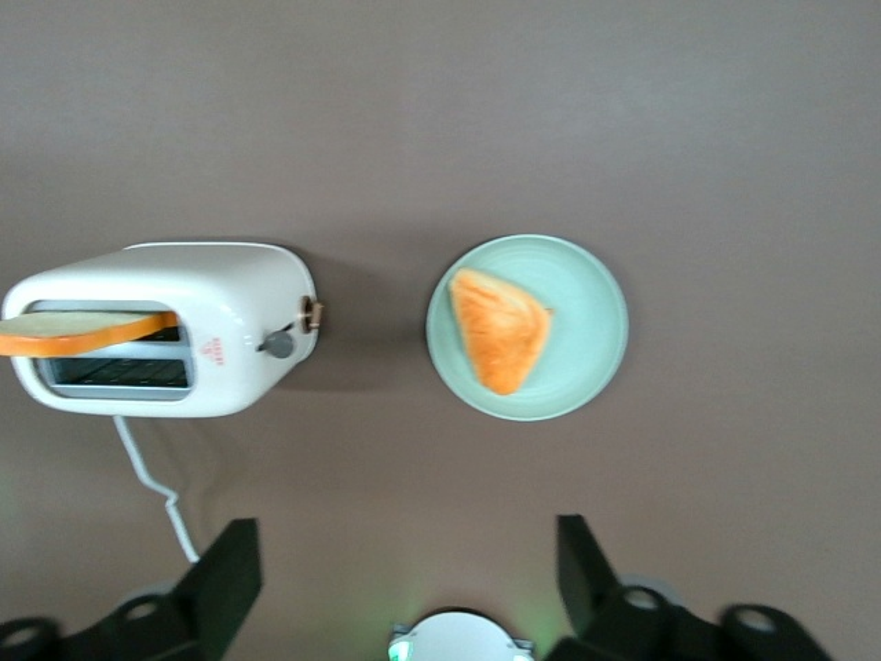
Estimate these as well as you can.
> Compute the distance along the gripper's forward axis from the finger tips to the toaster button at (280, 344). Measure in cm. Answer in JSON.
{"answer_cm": 29.4}
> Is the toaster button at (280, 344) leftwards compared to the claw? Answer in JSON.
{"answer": true}
